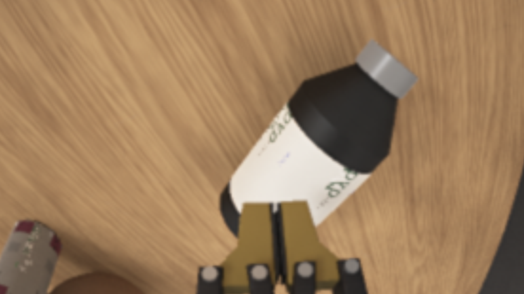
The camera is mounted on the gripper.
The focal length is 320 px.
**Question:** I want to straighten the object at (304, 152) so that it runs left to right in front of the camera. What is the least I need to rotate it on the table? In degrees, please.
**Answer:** roughly 58 degrees

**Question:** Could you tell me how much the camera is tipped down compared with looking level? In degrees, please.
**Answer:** roughly 52 degrees

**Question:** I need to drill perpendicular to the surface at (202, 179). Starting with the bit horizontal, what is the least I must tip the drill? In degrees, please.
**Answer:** roughly 90 degrees

